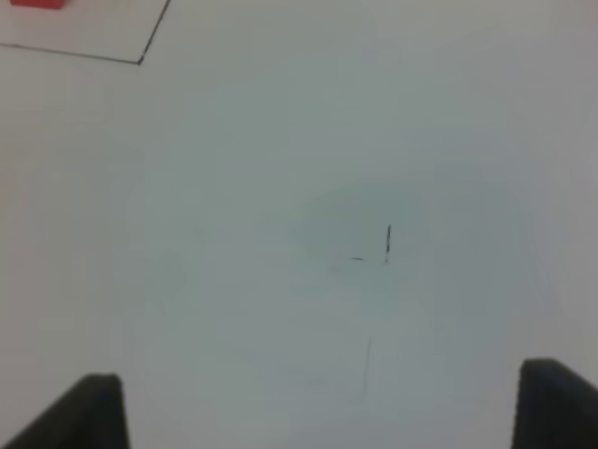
how far away is the spot at pixel column 406, row 414 from the camera in this shot
[inches] Reply in plain English. -> Depth: 14.4 in.
how far away is the spot at pixel column 159, row 313 from the camera in this shot
[inches] Reply in plain English. -> Depth: 15.3 in.
how far away is the spot at pixel column 289, row 36 from the camera in this shot
[inches] Reply in plain English. -> Depth: 21.9 in.
how far away is the spot at pixel column 270, row 269 from the camera in this shot
[inches] Reply in plain English. -> Depth: 16.3 in.
how far away is the spot at pixel column 560, row 423 from the camera in this shot
[inches] Reply in plain English. -> Depth: 4.0 in.
